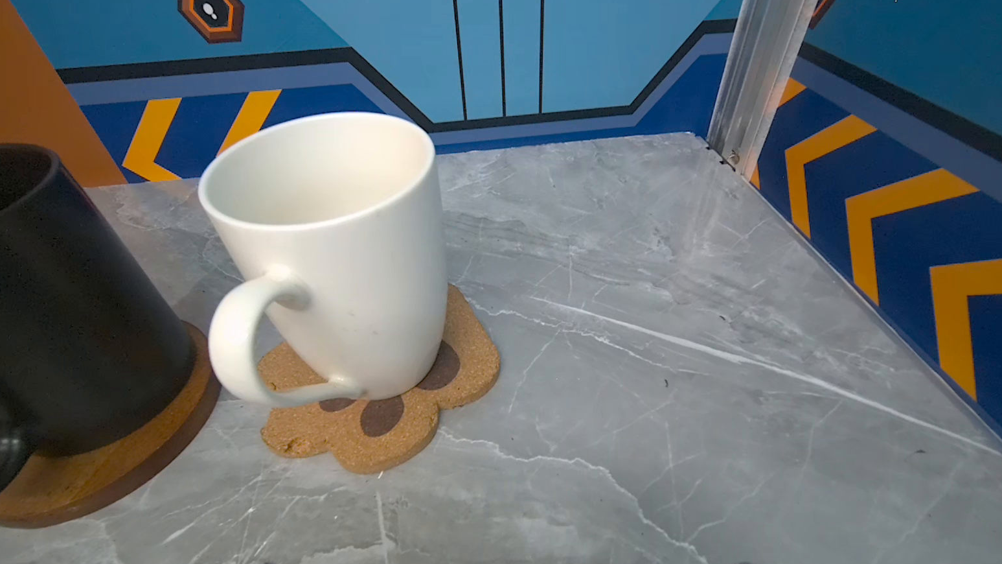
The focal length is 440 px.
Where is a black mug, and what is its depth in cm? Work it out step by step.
Location: (43, 332)
Edge pixels: (49, 150), (49, 454)
Apparent size = 454 - 150 = 304 px
Physical size ≈ 11.9 cm
Distance from the camera = focal length * physical size / apparent size = 440 * 11.9 / 304 = 17.2 cm
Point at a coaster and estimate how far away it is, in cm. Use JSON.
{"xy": [375, 433], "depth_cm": 20.4}
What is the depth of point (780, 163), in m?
0.409
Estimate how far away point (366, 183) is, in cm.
19.7
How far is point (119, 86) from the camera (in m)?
0.361
